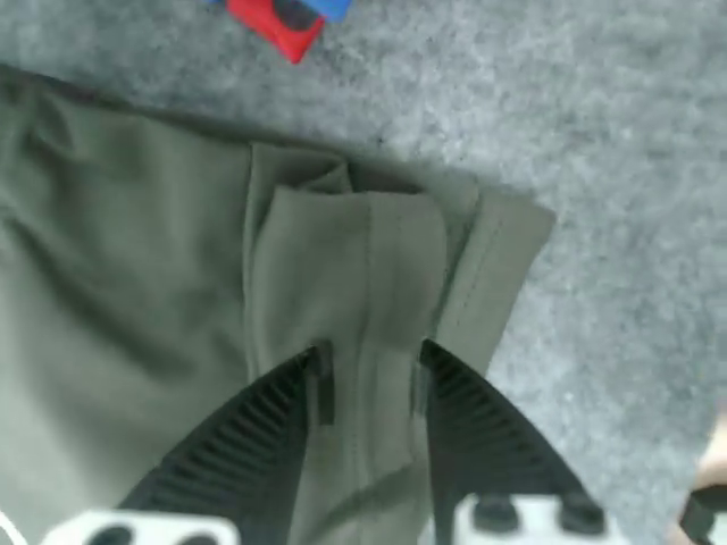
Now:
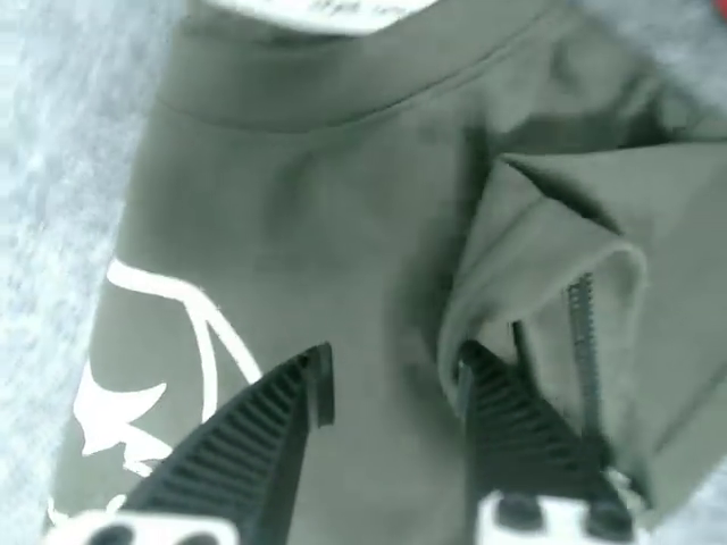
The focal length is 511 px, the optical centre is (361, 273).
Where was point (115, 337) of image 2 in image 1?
out of view
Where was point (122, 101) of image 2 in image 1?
out of view
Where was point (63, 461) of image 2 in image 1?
out of view
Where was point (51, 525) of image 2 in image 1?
out of view
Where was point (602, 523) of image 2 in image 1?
on the gripper
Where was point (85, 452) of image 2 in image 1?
out of view
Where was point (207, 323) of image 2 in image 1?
out of view
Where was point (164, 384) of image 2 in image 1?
out of view
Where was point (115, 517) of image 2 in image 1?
on the gripper
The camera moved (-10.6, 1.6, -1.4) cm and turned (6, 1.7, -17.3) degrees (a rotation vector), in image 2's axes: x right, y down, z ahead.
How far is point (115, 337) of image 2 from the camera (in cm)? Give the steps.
Match in image 1: out of view, so can't triangulate
Depth by eye: about 16.8 cm
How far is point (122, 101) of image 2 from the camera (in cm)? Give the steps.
Match in image 1: out of view, so can't triangulate
Depth by eye: about 15.3 cm
